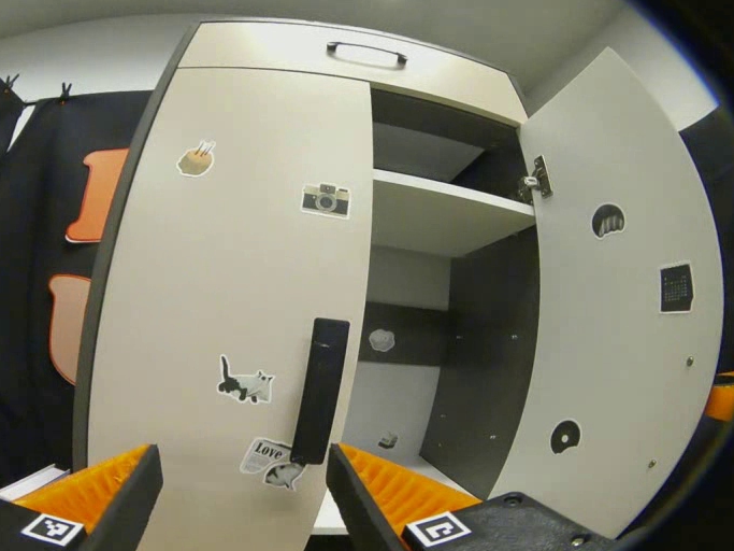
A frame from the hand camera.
deeper of the surface at <499, 295> and the surface at <458, 308>	the surface at <458, 308>
the surface at <12, 403> camera range	46.4 cm
the surface at <272, 426> distance to camera	27.6 cm
depth reading for the surface at <38, 390>	52.2 cm
